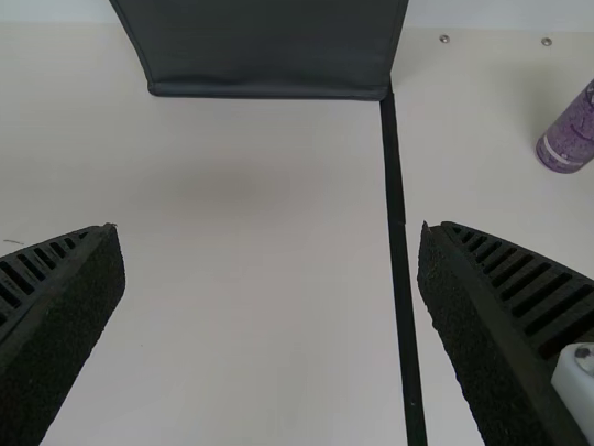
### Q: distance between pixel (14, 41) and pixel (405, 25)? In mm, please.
531

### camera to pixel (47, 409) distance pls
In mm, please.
80

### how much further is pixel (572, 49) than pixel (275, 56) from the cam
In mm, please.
87

